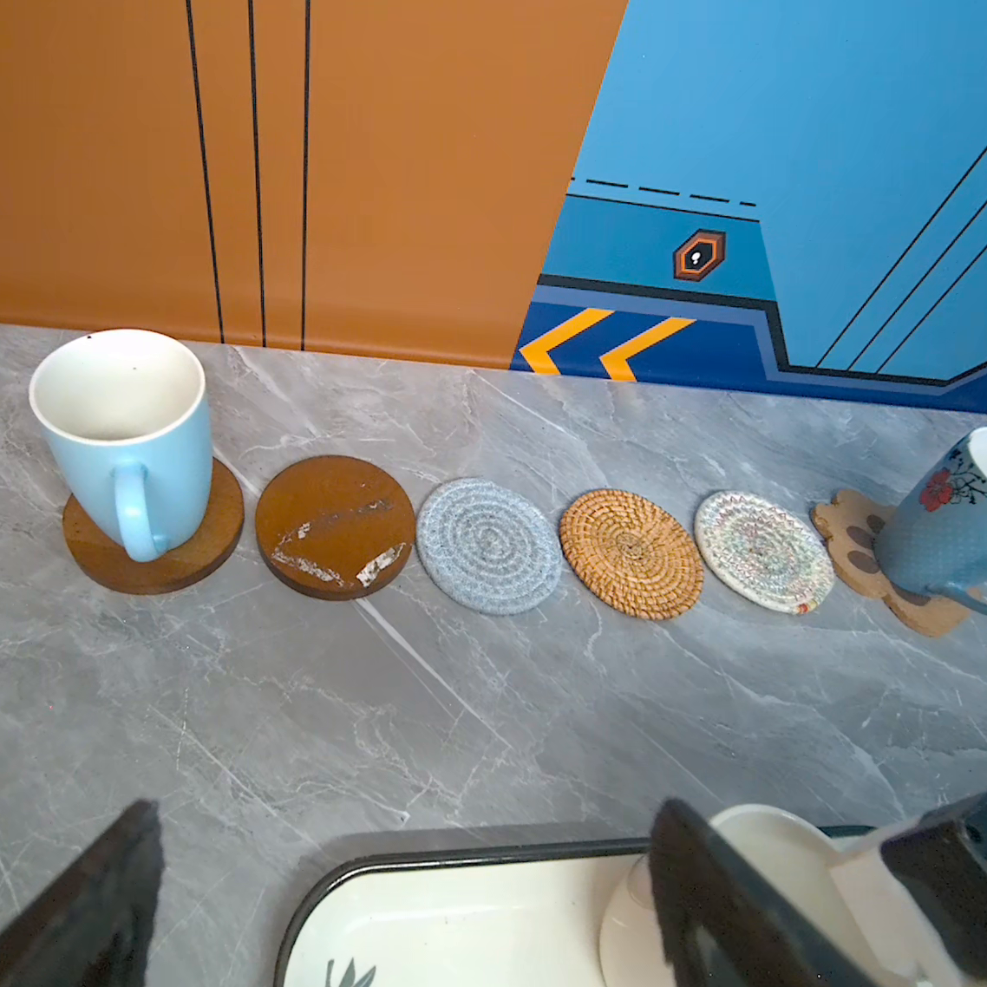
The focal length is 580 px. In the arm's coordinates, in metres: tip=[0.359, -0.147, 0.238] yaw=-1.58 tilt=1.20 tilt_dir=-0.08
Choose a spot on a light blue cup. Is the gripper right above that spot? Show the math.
Light blue cup: at (120, 402)
Going straight down, the gripper lands at: (316, 977)
Offset right in the image ≈ -0.139 m
Offset up in the image ≈ 0.243 m
Image right, in the arm's axes = (cos(yaw), sin(yaw)) = (cos(-1.58), sin(-1.58)) = (-0.009, -1.000)
Image up, in the arm's axes = (-sin(yaw), cos(yaw)) = (1.000, -0.009)
Move = offset right × image right + offset up × image up = -0.139 × (-0.009, -1.000) + 0.243 × (1.000, -0.009) = (0.244, 0.137) m
Goal = tip + move = (0.359, -0.147) + (0.244, 0.137) = (0.603, -0.010) m
Distance to move = √(0.244² + 0.137²) = 0.280 m
Lined up (within 0.02 m)? 0.280 ≥ 0.02, so no
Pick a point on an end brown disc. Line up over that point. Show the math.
End brown disc: at (334, 511)
Going straight down, the gripper lands at: (316, 977)
Offset right in the image ≈ -0.010 m (measured parallel to the ground, though from here the point appears right of the landing spot)
Offset up in the image ≈ 0.240 m
Image right, in the arm's axes = (cos(yaw), sin(yaw)) = (cos(-1.58), sin(-1.58)) = (-0.009, -1.000)
Image up, in the arm's axes = (-sin(yaw), cos(yaw)) = (1.000, -0.009)
Move = offset right × image right + offset up × image up = -0.010 × (-0.009, -1.000) + 0.240 × (1.000, -0.009) = (0.240, 0.008) m
Goal = tip + move = (0.359, -0.147) + (0.240, 0.008) = (0.599, -0.139) m
Distance to move = √(0.240² + 0.008²) = 0.240 m
Lined up before the move (within 0.02 m)? 0.240 ≥ 0.02, so no
